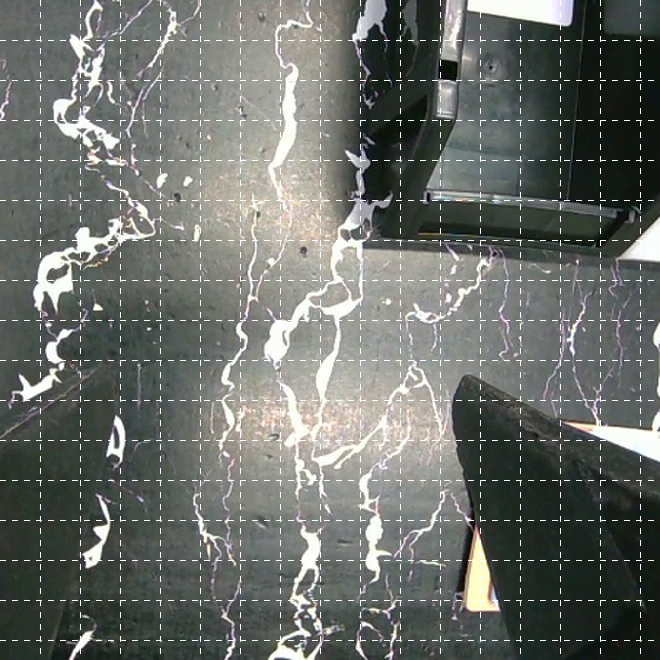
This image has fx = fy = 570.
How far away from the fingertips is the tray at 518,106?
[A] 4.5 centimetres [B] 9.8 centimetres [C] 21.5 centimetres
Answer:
C
